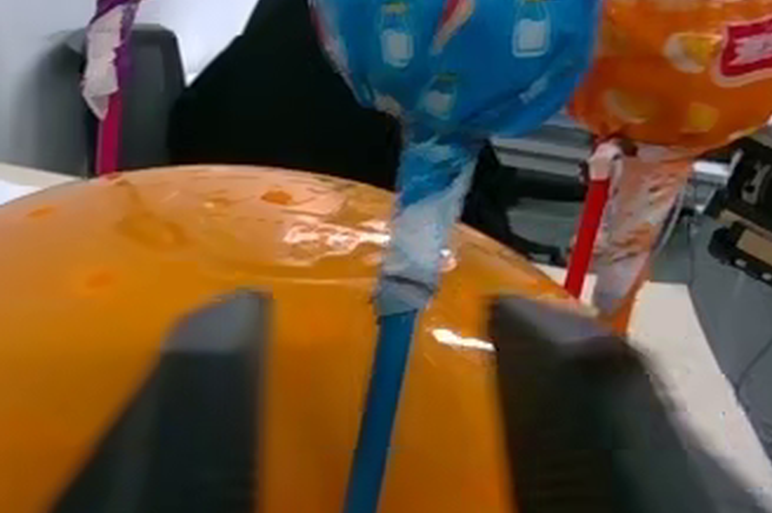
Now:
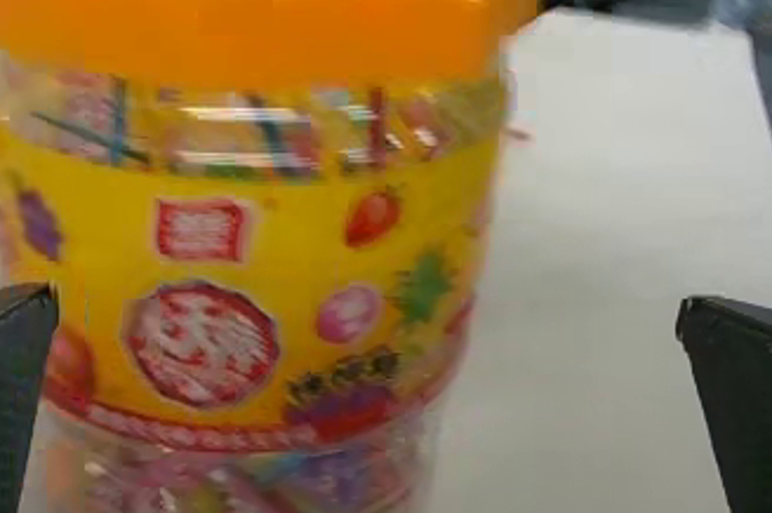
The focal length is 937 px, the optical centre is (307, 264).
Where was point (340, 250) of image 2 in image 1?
out of view
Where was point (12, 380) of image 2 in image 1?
on the gripper
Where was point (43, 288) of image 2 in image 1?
on the gripper
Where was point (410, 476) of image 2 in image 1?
out of view
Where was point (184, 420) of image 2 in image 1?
out of view
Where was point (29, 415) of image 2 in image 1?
on the gripper
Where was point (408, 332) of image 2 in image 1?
out of view
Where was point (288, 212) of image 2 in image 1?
out of view
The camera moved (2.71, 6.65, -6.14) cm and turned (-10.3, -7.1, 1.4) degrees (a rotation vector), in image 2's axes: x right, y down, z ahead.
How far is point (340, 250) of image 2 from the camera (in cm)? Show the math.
In image 1: out of view, so can't triangulate
Estimated depth ≈ 19.1 cm
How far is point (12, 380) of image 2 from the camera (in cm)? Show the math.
In image 1: it moves with the camera, so can't triangulate
Estimated depth ≈ 8.7 cm
